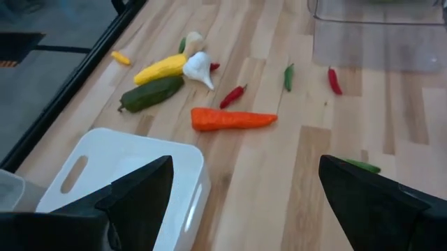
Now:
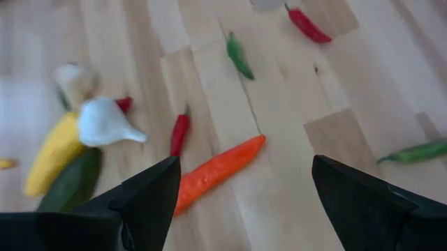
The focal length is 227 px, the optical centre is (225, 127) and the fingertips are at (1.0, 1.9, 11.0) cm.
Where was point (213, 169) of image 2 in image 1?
[241, 117]
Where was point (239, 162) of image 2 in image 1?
[257, 122]
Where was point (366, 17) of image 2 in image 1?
[367, 94]
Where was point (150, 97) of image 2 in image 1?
[227, 72]
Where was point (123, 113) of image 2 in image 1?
[210, 70]
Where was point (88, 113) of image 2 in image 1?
[199, 55]
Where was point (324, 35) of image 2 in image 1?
[340, 90]
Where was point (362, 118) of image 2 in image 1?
[334, 137]
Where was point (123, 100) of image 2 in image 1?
[215, 64]
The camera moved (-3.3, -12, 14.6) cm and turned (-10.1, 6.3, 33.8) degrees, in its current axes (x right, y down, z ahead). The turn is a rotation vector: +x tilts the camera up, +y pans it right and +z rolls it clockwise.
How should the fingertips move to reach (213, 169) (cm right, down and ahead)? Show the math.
Match in image 1: (241, 117)
Lens distortion: small
With the camera's turn undone = (241, 117) rotated by (10.1, -6.3, -33.8) degrees = (197, 78)
Parallax in y = 78 - 169 = -91 px
Pixels from centre = 78 - 127 = -49 px
Depth = (focal length * move down - pixels from centre * move ahead) / parallax = (227 * (-12) - (-49) * 14.6) / (-91) = (-2724 - (-715.4)) / (-91) = -2008.6 / (-91) = 22.1 cm
Right of the camera = (x - centre x) * depth / focal length = (213 - 225) * 22.1 / 227 = -1.2 cm
Down from the camera = (y - centre y) * depth / focal length = (169 - 127) * 22.1 / 227 = 4.1 cm
From the fingertips = (right, down, depth) - fingertips = (-1.2, 4.1, 22.1) - (1.0, 1.9, 11.0) = (-2.2, 2.2, 11.1) cm
Would closing now pinch that exact spot? no
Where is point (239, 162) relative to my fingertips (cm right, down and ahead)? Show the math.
Match in image 1: (257, 122)
Lens distortion: small
With the camera's turn undone = (257, 122) rotated by (10.1, -6.3, -33.8) degrees = (214, 74)
Parallax in y = 74 - 162 = -88 px
Pixels from centre = 74 - 127 = -53 px
Depth = (focal length * move down - pixels from centre * move ahead) / parallax = (227 * (-12) - (-53) * 14.6) / (-88) = (-2724 - (-773.8)) / (-88) = -1950.2 / (-88) = 22.2 cm
Right of the camera = (x - centre x) * depth / focal length = (239 - 225) * 22.2 / 227 = 1.4 cm
Down from the camera = (y - centre y) * depth / focal length = (162 - 127) * 22.2 / 227 = 3.4 cm
From the fingertips = (right, down, depth) - fingertips = (1.4, 3.4, 22.2) - (1.0, 1.9, 11.0) = (0.4, 1.5, 11.2) cm
Would closing now pinch that exact spot? no
